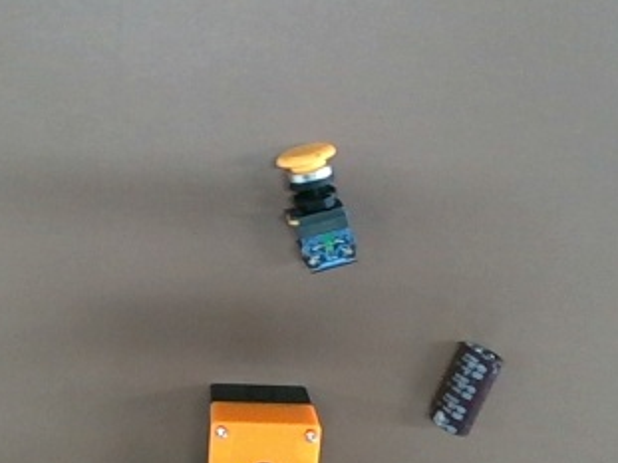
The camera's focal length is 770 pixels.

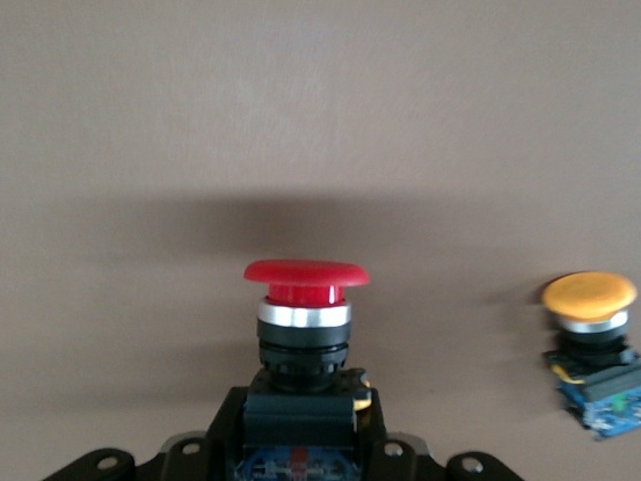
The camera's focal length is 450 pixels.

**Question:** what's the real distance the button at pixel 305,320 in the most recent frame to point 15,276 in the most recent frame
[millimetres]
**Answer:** 160 mm

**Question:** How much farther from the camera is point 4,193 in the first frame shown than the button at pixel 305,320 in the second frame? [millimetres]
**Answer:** 360 mm

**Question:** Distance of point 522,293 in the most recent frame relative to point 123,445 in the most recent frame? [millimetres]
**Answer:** 224 mm

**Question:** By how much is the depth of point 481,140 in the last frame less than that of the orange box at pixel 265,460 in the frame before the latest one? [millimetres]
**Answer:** 284 mm

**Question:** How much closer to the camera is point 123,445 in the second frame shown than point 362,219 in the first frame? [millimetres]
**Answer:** 302 mm

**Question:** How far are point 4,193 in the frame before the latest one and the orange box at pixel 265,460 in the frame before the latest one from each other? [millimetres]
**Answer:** 247 mm

